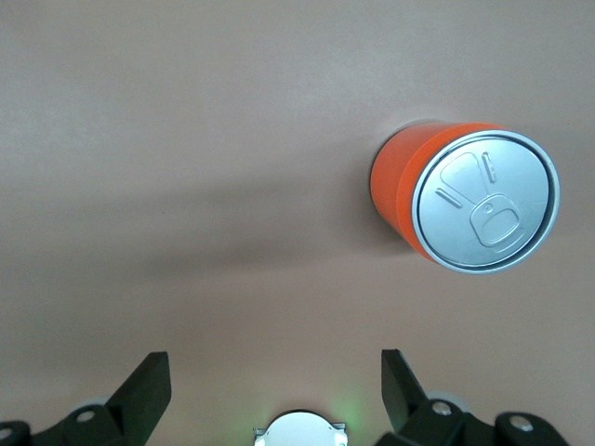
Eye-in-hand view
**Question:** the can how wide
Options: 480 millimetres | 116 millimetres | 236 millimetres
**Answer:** 236 millimetres

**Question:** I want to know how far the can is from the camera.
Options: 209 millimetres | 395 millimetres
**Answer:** 395 millimetres

